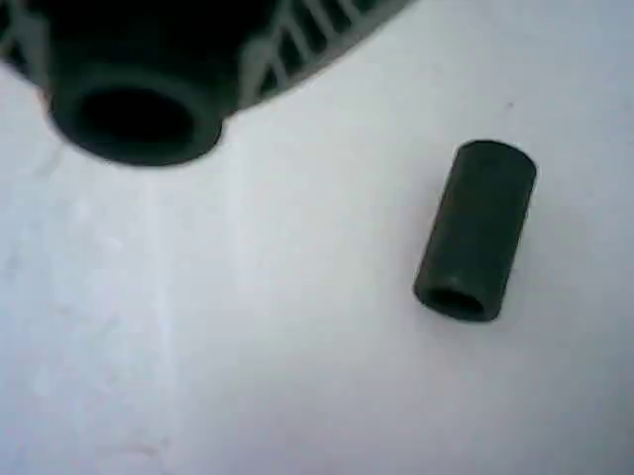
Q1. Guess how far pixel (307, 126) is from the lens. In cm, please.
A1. about 27.0 centimeters

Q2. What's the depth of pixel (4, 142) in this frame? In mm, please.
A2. about 241 millimeters

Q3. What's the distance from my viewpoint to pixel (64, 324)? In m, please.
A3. about 0.239 meters

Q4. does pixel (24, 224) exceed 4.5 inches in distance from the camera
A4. yes

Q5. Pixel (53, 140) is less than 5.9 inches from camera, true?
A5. no

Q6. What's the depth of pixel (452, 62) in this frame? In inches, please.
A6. about 11.3 inches

